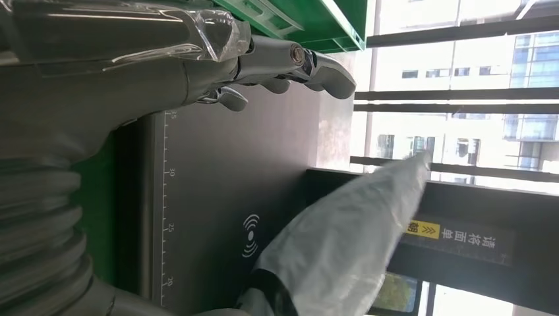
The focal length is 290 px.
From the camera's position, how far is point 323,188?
1.656ft

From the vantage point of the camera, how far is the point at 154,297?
0.803ft

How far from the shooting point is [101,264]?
0.758 ft

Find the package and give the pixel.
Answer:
[343,244]

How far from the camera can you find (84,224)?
0.714 feet

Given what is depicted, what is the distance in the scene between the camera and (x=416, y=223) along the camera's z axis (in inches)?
17.00

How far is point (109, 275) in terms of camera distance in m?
0.238
